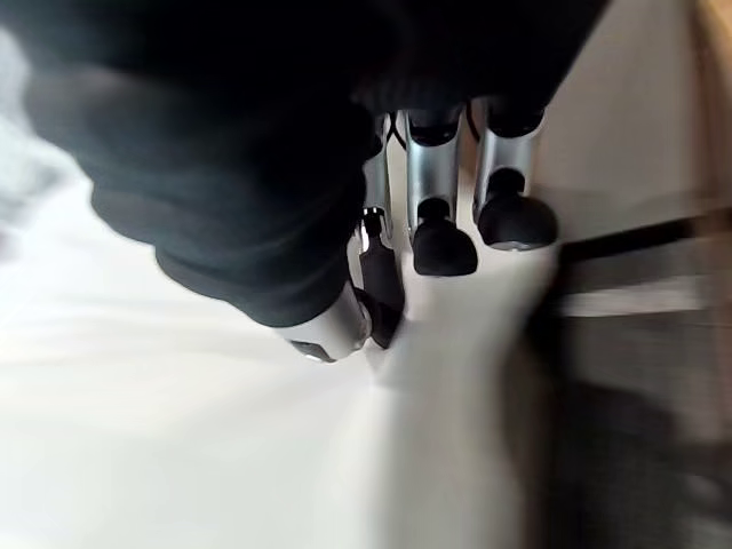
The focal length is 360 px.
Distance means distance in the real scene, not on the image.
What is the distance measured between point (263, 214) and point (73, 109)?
0.027m

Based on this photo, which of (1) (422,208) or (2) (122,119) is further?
(1) (422,208)

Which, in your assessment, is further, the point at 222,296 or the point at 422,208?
the point at 422,208

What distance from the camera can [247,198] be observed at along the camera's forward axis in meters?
0.061

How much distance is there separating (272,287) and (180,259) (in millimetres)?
17

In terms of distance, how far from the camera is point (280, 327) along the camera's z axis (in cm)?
8.2

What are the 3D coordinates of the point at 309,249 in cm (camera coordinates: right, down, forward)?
(-0.7, -0.8, 6.8)

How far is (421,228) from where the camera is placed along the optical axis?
0.135 meters

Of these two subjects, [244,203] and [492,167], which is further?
[492,167]

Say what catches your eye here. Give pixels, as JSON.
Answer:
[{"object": "white quilt", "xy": [230, 447]}]

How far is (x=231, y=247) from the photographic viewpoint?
6.0cm

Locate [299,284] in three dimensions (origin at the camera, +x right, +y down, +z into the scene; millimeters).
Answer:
(-10, -2, 72)

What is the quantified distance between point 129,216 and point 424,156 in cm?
10.2

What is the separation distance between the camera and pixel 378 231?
159mm

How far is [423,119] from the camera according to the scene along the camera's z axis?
0.393 ft

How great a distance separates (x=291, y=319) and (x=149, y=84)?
0.166 ft

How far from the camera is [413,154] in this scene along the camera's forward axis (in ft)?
0.446

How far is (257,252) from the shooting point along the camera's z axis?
0.063m
